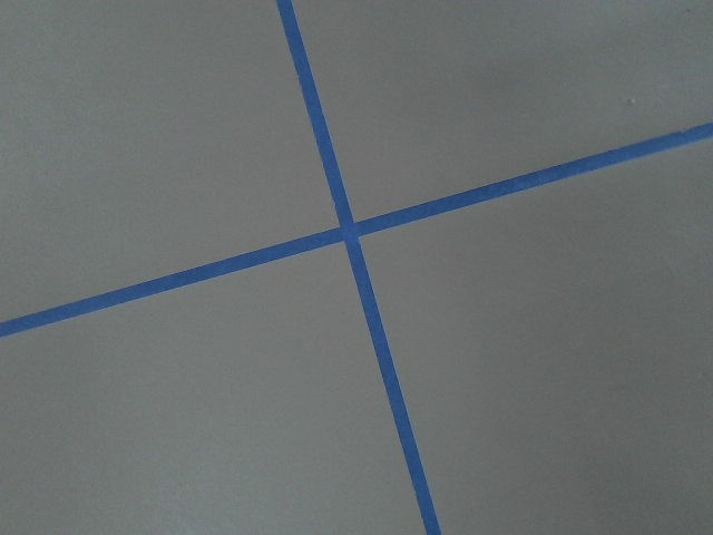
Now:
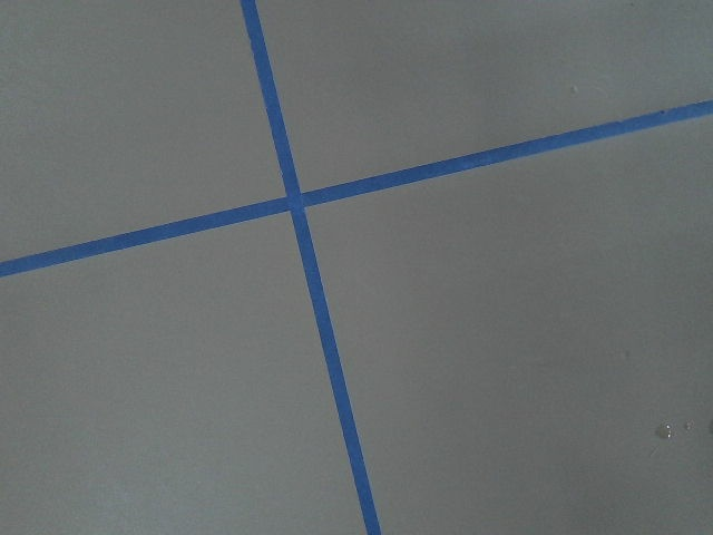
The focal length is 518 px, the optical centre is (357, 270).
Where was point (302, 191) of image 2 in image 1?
[355, 220]
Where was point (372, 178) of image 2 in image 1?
[426, 204]
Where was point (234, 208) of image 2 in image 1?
[288, 241]
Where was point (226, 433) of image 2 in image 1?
[289, 467]
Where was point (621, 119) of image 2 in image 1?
[683, 129]
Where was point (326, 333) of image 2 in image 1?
[386, 363]
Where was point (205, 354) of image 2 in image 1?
[265, 389]
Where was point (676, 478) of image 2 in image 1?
out of view
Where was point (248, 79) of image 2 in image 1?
[298, 113]
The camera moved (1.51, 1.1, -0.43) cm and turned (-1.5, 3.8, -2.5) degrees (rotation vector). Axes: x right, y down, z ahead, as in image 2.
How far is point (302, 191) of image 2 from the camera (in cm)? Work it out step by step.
Same point in image 1: (355, 220)
Lens distortion: small
Corrected for the turn = (355, 220) rotated by (1.5, -3.8, 2.5) degrees = (323, 205)
Shift in x = 323 - 302 = 21 px
Pixels from centre = 323 - 357 = -34 px
Depth = (focal length * move right - pixels from centre * move ahead) / shift = (518 * 1.51 - (-34) * (-0.43)) / 21 = (782.18 - 14.62) / 21 = 767.56 / 21 = 36.6 cm
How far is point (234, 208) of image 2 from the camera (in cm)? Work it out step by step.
Same point in image 1: (288, 241)
Lens distortion: small
Corrected for the turn = (288, 241) rotated by (1.5, -3.8, 2.5) degrees = (254, 223)
Shift in x = 254 - 234 = 20 px
Pixels from centre = 254 - 357 = -103 px
Depth = (focal length * move right - pixels from centre * move ahead) / shift = (518 * 1.51 - (-103) * (-0.43)) / 20 = (782.18 - 44.29) / 20 = 737.89 / 20 = 36.9 cm
